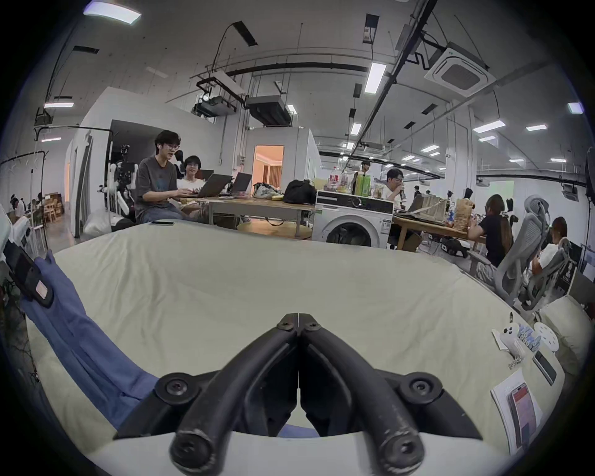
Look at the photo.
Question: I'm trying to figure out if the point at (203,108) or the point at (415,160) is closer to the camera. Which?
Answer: the point at (203,108)

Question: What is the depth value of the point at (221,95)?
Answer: 3.93 m

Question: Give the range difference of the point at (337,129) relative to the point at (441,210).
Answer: 6.15 m

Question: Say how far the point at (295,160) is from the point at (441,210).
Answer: 5.49 m

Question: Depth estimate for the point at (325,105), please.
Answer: 6.49 m

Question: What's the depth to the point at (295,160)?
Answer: 5.81 m

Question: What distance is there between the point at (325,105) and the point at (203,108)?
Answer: 5.29 m

